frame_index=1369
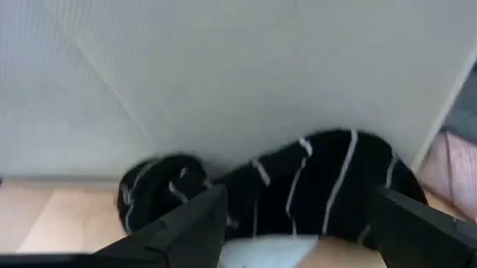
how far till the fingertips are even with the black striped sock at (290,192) Approximately 0.023 m.
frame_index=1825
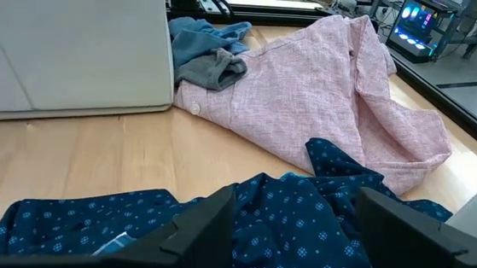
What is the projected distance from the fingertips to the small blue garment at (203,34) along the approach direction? Approximately 0.334 m.
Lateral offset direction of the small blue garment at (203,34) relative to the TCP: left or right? Left.
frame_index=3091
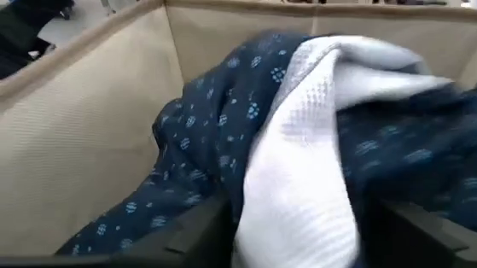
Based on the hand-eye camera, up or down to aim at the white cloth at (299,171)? Up.
